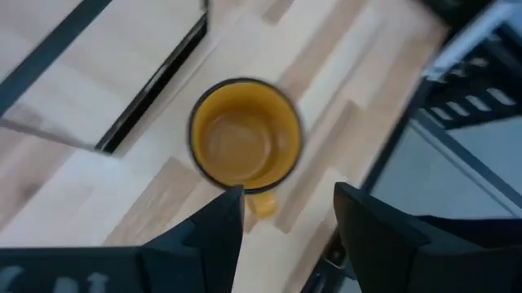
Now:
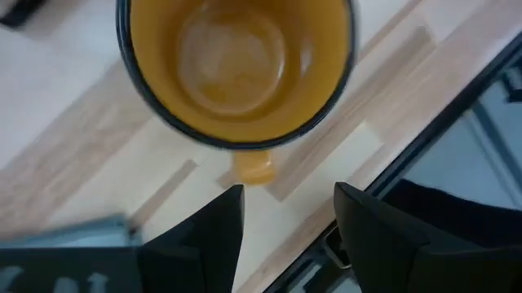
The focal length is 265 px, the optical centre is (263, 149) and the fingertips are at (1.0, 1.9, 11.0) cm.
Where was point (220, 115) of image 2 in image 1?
[236, 179]
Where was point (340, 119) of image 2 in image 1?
[314, 169]
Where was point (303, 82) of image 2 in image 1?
[281, 153]
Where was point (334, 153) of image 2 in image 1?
[316, 191]
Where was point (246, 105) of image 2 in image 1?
[251, 171]
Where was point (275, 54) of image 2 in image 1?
[262, 139]
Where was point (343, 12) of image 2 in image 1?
[291, 113]
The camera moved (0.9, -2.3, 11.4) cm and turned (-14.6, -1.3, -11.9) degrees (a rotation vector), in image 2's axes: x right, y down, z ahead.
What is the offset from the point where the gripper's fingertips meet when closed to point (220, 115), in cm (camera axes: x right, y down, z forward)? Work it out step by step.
In image 1: (236, 179)
Lens distortion: small
Corrected for the turn = (236, 179) rotated by (14.6, 1.3, 11.9) degrees = (243, 106)
Parallax in x = 243 - 220 = 23 px
Pixels from centre = 243 - 263 = -20 px
Depth = (focal length * move right - pixels from centre * move ahead) / parallax = (265 * 0.9 - (-20) * 11.4) / 23 = (238.5 - (-228)) / 23 = 466.5 / 23 = 20.3 cm
Right of the camera = (x - centre x) * depth / focal length = (220 - 263) * 20.3 / 265 = -3.3 cm
Down from the camera = (y - centre y) * depth / focal length = (115 - 149) * 20.3 / 265 = -2.6 cm
Offset = (right, down, depth) - fingertips = (-3.3, -2.6, 20.3) - (1.0, 1.9, 11.0) = (-4.3, -4.5, 9.3) cm
Between the fingers? no
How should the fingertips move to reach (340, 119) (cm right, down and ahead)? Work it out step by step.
In image 1: (314, 169)
Lens distortion: small
Corrected for the turn = (314, 169) rotated by (14.6, 1.3, 11.9) degrees = (322, 112)
Parallax in x = 322 - 340 = -18 px
Pixels from centre = 322 - 263 = 59 px
Depth = (focal length * move right - pixels from centre * move ahead) / parallax = (265 * 0.9 - 59 * 11.4) / (-18) = (238.5 - 672.6) / (-18) = -434.1 / (-18) = 24.1 cm
Right of the camera = (x - centre x) * depth / focal length = (340 - 263) * 24.1 / 265 = 7.0 cm
Down from the camera = (y - centre y) * depth / focal length = (119 - 149) * 24.1 / 265 = -2.7 cm
Offset = (right, down, depth) - fingertips = (7.0, -2.7, 24.1) - (1.0, 1.9, 11.0) = (6.0, -4.6, 13.1) cm
Between the fingers? no
